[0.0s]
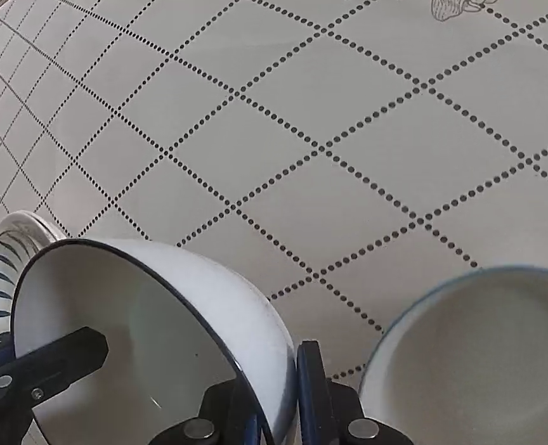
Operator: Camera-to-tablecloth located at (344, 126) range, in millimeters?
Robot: 189 mm
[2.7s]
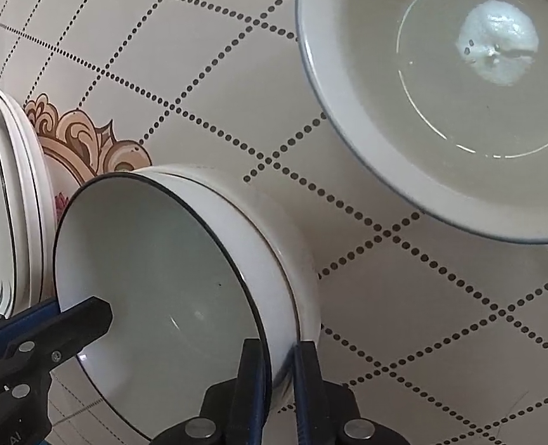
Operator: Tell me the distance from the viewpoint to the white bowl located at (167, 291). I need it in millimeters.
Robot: 173 mm
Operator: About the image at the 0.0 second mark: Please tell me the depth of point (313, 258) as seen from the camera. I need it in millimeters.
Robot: 202 mm
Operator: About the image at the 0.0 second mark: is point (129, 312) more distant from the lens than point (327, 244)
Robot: Nope
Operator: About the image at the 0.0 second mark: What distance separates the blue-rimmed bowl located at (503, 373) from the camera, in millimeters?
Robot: 159 mm
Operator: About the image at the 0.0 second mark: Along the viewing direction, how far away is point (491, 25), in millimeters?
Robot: 151 mm
